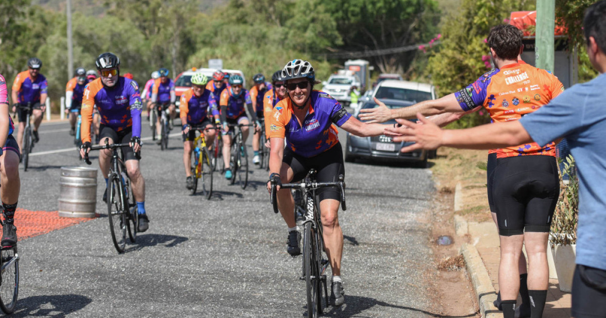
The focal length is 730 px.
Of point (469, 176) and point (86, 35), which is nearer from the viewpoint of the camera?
point (469, 176)

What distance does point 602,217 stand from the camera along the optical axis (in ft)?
10.0

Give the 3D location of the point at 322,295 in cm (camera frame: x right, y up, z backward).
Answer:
(18, -124, -663)

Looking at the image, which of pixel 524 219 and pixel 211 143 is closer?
pixel 524 219

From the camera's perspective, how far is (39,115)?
1552 centimetres

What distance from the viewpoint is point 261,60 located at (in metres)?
61.9

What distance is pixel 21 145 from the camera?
15266mm

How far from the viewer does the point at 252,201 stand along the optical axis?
39.8 feet

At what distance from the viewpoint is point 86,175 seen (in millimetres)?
10203

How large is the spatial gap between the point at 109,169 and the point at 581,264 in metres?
7.18

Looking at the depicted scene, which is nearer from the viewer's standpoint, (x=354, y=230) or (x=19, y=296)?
(x=19, y=296)

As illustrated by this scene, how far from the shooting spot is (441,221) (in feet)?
35.5

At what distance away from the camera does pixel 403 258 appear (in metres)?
8.42

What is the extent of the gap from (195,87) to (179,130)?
48.4 ft

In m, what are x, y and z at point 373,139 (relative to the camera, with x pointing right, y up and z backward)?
(1.72, 0.47, -17.69)

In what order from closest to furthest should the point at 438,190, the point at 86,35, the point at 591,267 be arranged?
the point at 591,267, the point at 438,190, the point at 86,35

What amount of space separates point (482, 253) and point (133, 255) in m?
3.86

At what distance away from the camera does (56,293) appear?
661cm

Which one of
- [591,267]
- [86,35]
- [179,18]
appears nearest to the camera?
[591,267]

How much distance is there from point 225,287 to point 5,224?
2.05 m

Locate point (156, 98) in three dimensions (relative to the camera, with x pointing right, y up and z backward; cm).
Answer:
(-395, 164, -1977)

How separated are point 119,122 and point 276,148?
3448 millimetres

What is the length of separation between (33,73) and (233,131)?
4435 mm
